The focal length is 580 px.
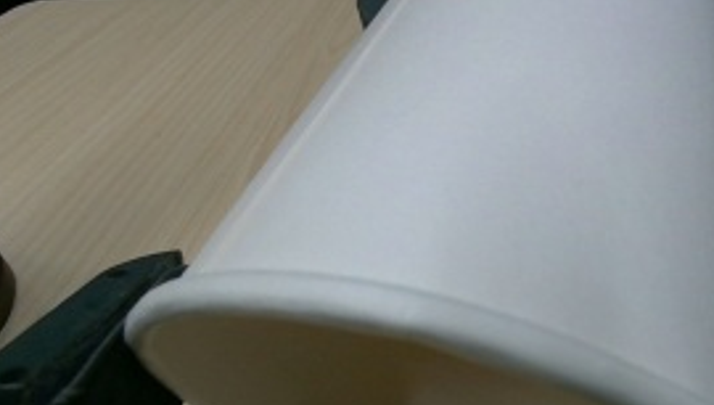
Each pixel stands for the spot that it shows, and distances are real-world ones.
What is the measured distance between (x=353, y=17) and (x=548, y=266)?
42.4cm

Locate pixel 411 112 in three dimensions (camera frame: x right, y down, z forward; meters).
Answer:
(0.006, -0.010, 0.063)

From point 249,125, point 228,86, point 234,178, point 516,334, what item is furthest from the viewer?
point 228,86

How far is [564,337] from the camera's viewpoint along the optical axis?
0.041 m

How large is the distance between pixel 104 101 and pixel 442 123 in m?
0.371

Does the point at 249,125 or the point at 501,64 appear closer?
the point at 501,64

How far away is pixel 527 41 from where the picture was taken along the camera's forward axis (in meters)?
0.067

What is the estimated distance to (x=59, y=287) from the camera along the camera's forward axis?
25.1 centimetres

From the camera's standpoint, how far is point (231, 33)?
1.477ft

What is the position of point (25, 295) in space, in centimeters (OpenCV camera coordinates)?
(-13.9, 3.9, 25.0)

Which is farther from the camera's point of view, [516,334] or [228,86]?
[228,86]

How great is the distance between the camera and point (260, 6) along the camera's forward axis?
0.488 m

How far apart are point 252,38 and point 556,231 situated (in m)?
0.415

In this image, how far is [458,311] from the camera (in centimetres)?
4.4

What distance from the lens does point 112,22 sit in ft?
1.645

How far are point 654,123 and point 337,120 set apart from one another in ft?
0.119

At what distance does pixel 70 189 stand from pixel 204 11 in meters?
0.240

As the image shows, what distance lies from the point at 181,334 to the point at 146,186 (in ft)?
0.829

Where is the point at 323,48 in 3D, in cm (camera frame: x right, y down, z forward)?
(-2.2, -10.6, 40.8)

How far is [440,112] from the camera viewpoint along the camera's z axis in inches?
2.41

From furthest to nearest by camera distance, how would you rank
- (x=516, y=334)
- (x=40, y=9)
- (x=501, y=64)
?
(x=40, y=9), (x=501, y=64), (x=516, y=334)

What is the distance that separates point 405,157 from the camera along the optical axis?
0.190ft

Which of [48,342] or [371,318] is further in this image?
[48,342]
